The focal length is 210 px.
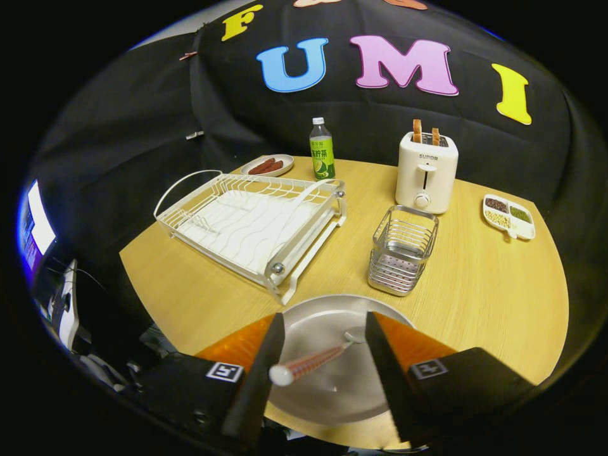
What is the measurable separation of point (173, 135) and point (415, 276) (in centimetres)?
112.7

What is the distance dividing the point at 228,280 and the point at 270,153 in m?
0.74

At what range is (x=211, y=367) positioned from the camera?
0.06 m

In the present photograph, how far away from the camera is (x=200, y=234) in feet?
1.43

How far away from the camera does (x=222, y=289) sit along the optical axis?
307 mm

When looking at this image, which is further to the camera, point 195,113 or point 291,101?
point 195,113

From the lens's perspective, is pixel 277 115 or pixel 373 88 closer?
pixel 373 88

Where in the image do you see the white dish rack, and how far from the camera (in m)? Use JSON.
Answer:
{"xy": [251, 222], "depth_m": 0.435}

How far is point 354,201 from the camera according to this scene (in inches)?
18.16

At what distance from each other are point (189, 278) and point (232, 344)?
302 millimetres

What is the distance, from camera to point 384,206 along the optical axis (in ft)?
1.40

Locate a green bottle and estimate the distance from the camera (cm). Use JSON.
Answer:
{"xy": [322, 149], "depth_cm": 48.1}

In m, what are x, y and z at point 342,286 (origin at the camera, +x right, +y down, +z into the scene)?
(0.054, 0.096, 0.282)

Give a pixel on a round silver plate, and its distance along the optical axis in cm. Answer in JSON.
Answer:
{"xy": [330, 386], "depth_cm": 16.2}

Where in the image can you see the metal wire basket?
(401, 251)

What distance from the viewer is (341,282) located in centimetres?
28.8

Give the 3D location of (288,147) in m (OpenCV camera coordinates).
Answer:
(-0.072, -0.387, 0.815)

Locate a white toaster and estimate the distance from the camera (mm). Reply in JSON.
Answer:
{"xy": [425, 171], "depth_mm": 323}

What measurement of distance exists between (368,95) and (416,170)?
0.43 meters

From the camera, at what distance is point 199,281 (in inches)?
12.90

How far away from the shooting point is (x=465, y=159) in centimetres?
50.8

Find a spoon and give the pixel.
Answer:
[315, 363]

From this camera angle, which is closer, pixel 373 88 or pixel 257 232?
pixel 257 232
